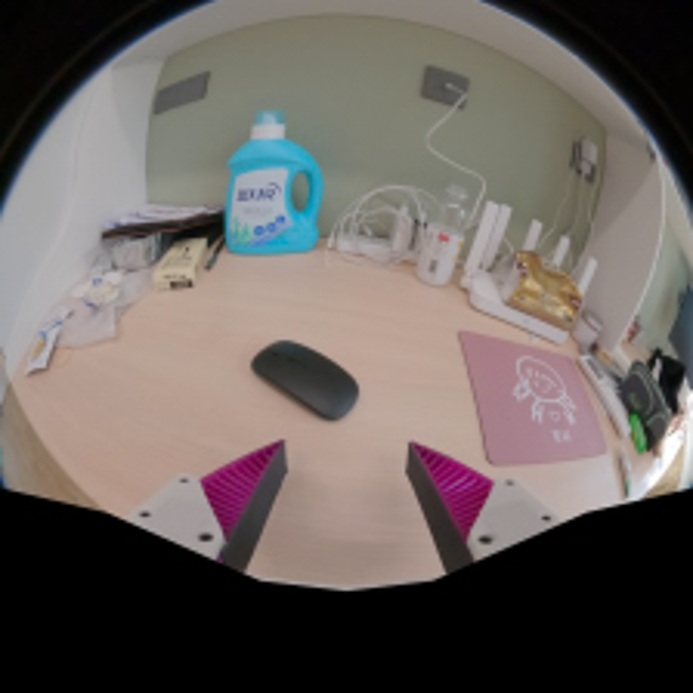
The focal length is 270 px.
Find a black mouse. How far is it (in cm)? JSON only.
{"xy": [304, 378], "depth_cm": 24.6}
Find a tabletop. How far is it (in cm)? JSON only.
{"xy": [156, 434], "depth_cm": 19.3}
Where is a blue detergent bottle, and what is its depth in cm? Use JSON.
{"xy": [273, 184], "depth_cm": 38.3}
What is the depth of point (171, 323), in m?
0.30
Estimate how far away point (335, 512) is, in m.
0.18
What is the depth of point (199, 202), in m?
0.52
